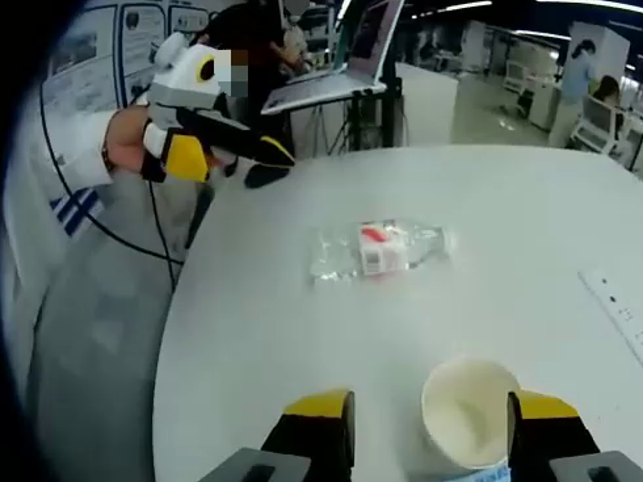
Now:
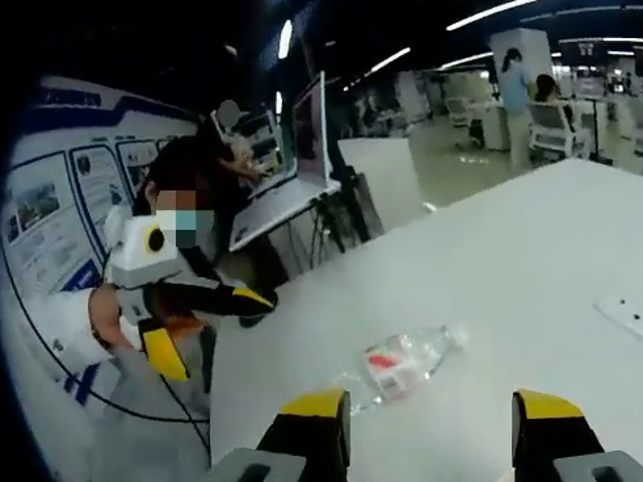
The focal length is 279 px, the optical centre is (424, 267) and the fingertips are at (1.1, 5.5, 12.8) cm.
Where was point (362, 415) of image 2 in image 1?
[337, 284]
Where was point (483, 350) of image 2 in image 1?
[466, 265]
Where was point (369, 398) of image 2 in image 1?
[348, 268]
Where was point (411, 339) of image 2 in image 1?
[405, 228]
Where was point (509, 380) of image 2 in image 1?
[483, 303]
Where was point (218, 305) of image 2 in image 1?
[241, 147]
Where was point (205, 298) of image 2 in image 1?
[231, 138]
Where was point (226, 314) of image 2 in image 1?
[246, 157]
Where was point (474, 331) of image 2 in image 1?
[463, 245]
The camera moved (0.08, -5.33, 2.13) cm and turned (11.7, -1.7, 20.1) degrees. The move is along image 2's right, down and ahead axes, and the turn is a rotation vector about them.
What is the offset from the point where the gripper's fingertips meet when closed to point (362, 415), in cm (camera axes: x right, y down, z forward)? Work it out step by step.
In image 1: (337, 284)
Lens distortion: too large to triangulate
Depth by eye ≈ 28.0 cm
Right of the camera ≈ -7.1 cm
Down from the camera ≈ 16.9 cm
Offset = (right, down, depth) - fingertips = (-7.1, 16.9, 28.0) - (1.1, 5.5, 12.8) = (-8.2, 11.4, 15.2) cm
Would closing now pinch that exact spot? no
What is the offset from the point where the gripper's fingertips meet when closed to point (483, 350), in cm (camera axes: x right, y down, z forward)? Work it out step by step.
In image 1: (466, 265)
Lens distortion: too large to triangulate
Depth by eye ≈ 32.3 cm
Right of the camera ≈ 7.2 cm
Down from the camera ≈ 10.0 cm
Offset = (right, down, depth) - fingertips = (7.2, 10.0, 32.3) - (1.1, 5.5, 12.8) = (6.1, 4.5, 19.5) cm
Would closing now pinch that exact spot? no
